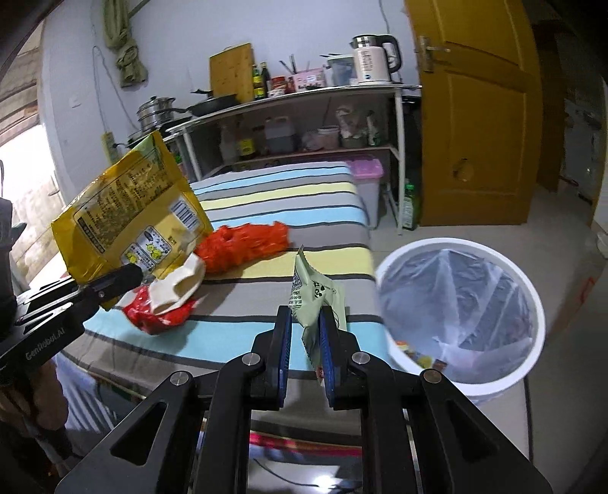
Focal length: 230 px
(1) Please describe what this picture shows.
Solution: The picture shows a robotic gripper holding a crumpled wrapper above a striped surface with other packaging on it, beside a lined waste bin, with a cluttered kitchen shelf and an open wooden door in the background.
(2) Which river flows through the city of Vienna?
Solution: The Danube
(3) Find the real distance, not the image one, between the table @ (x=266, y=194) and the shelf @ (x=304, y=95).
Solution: Around 0.662 m
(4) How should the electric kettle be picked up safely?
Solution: By its handle, keeping it upright
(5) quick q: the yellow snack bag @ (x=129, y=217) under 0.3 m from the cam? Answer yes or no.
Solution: Yes
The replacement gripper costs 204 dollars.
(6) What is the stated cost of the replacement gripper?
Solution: 204 dollars
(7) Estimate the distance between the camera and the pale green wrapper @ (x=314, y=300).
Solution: Around 0.128 m
